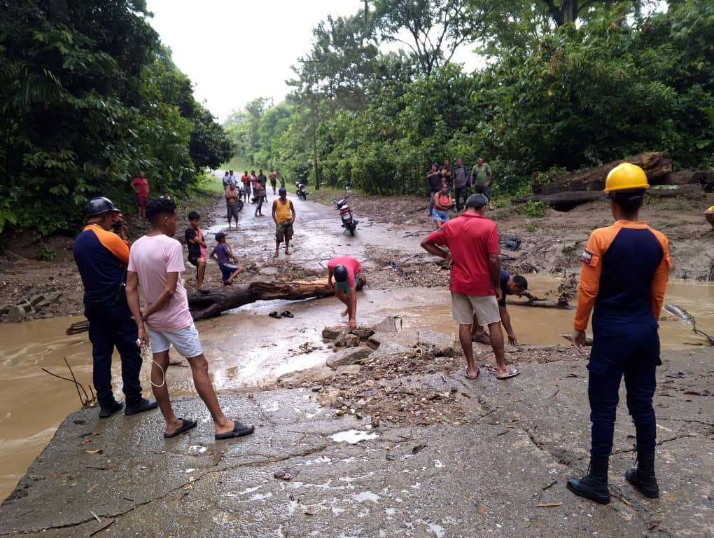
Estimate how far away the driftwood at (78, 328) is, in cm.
725.8
